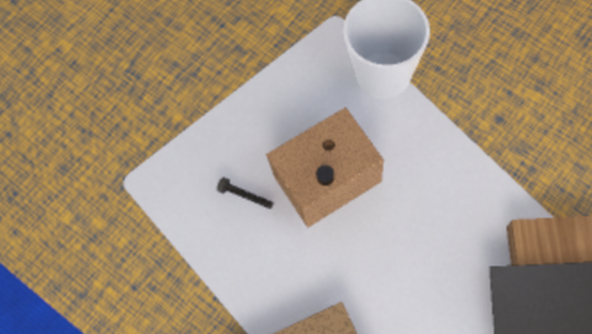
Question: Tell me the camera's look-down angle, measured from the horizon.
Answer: 68°.

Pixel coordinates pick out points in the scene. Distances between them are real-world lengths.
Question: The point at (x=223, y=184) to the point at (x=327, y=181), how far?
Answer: 11.3cm.

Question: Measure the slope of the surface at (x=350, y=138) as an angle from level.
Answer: 0°.

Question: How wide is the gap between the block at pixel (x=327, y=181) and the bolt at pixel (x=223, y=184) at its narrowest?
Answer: 1.4cm.

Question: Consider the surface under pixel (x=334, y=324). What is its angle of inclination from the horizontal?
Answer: 0°.

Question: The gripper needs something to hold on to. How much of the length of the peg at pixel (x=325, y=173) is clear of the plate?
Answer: 1.0cm.

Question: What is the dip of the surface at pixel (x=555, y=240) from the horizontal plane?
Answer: 0°.

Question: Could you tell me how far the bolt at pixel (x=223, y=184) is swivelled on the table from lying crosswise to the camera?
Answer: 25°.

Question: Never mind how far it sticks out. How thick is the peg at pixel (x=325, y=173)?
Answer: 1.6cm.

